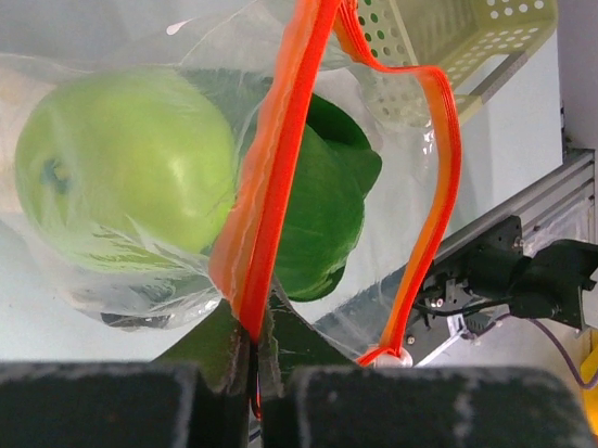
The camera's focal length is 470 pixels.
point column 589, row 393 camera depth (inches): 34.0
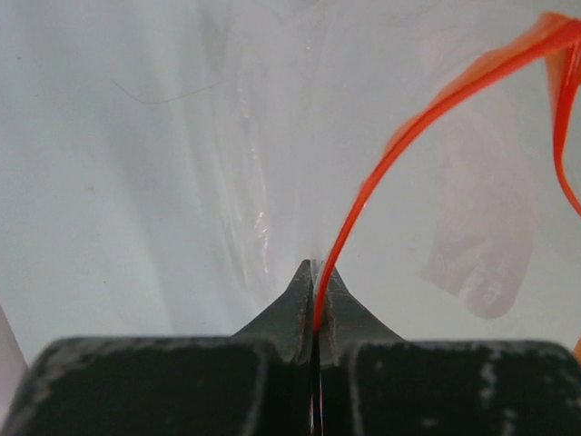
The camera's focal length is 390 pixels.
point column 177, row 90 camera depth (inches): 13.5
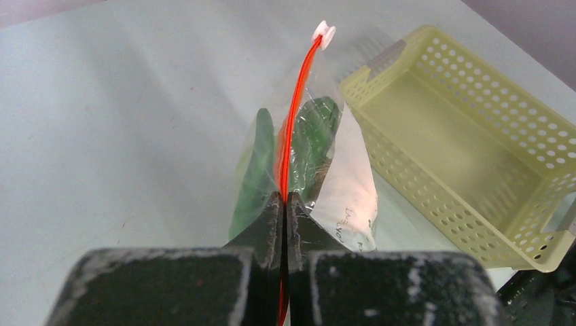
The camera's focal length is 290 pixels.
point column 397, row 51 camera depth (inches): 16.0
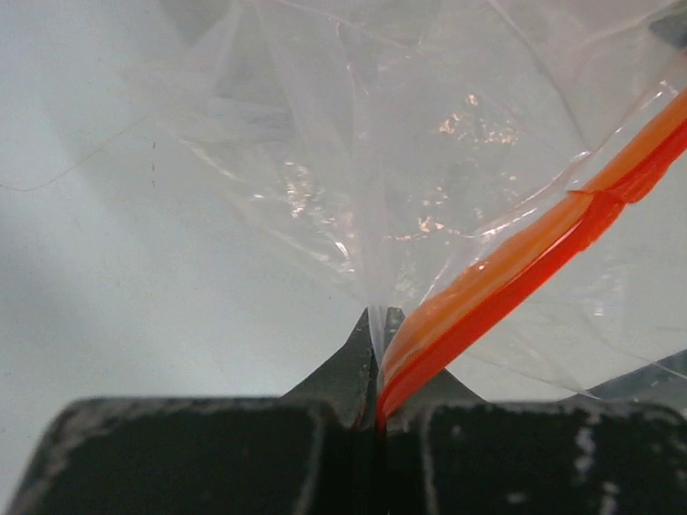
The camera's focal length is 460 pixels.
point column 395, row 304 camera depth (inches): 13.2
